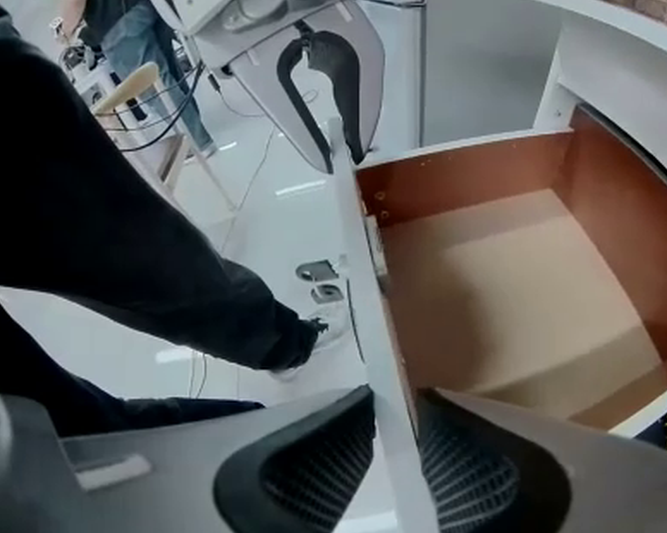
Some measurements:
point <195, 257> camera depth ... 0.39 m
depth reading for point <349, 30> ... 0.13 m
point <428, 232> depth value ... 0.29 m
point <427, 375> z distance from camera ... 0.22 m
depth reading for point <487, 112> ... 0.56 m
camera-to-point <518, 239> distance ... 0.25 m
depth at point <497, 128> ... 0.60 m
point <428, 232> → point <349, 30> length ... 0.22 m
